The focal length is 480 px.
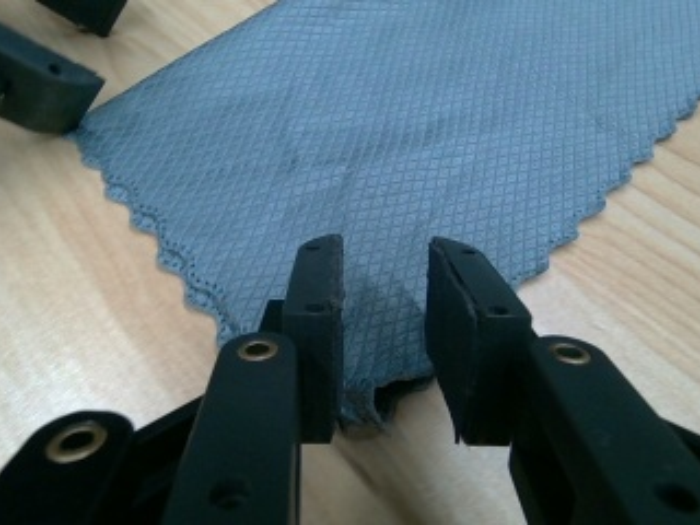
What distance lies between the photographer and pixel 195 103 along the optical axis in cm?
14.0

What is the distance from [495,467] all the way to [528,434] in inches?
1.45

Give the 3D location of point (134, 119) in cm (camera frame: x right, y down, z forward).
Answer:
(-6.2, -4.1, 13.6)

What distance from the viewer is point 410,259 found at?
10.6 cm

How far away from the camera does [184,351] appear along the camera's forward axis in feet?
0.353

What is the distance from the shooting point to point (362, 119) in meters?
0.139

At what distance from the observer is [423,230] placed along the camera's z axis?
0.111m

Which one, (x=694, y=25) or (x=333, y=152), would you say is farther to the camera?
(x=694, y=25)

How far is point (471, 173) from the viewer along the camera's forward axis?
5.19 inches

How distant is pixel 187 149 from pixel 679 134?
0.146m

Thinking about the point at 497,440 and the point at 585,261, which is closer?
the point at 497,440

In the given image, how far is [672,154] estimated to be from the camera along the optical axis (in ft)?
0.464

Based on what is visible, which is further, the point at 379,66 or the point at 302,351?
the point at 379,66

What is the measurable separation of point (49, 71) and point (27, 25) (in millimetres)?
65

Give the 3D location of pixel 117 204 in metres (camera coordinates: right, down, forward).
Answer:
(-0.062, -0.015, 0.125)

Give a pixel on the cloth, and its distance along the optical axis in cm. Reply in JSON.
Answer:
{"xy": [453, 121], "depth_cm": 14.0}

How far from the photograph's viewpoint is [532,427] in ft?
0.217

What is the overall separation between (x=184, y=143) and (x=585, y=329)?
0.113 meters
